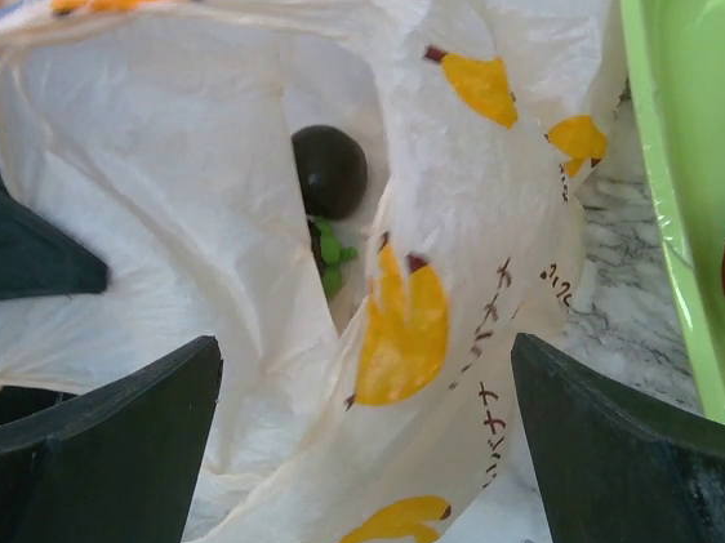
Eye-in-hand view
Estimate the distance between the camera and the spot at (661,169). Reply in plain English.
The camera is 0.197 m from the spot at (661,169).
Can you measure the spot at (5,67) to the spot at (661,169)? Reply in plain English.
The distance is about 0.253 m.
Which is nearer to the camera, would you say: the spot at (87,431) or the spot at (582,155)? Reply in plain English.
The spot at (87,431) is in front.
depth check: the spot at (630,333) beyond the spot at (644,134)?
Yes.
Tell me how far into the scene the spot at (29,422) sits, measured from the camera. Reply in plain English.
That's 0.090 m.
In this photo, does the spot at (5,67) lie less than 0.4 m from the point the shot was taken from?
Yes.
